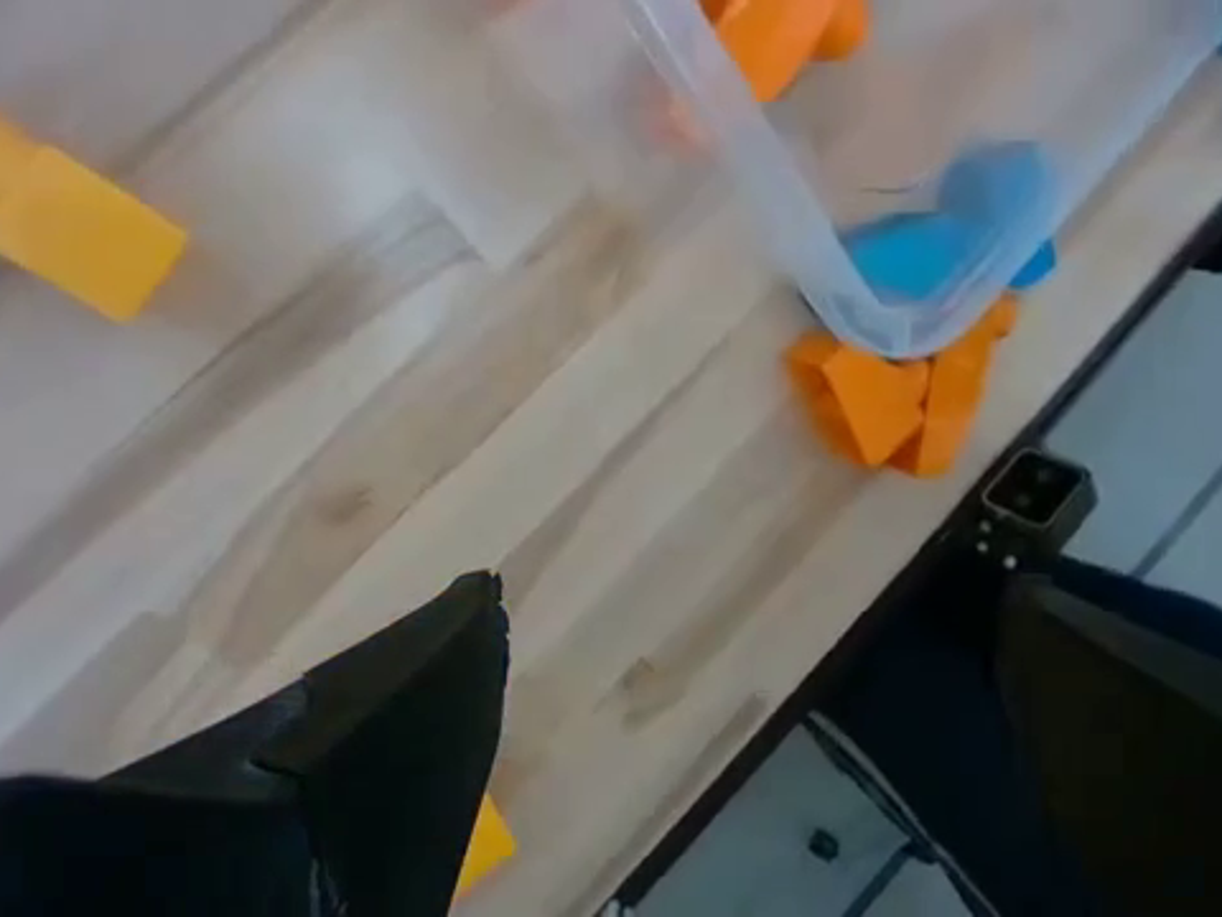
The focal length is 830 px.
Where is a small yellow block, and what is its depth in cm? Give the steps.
Position in the image: (67, 227)
Edge pixels: (53, 284), (113, 183)
Apparent span = √((113 - 53)² + (284 - 183)²) = 117 px
Actual span ≈ 3.1 cm
Distance = focal length × actual span / apparent span = 830 × 3.1 / 117 = 22.0 cm
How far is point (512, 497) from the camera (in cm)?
33.3
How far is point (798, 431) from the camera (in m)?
0.397
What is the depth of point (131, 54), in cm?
23.1
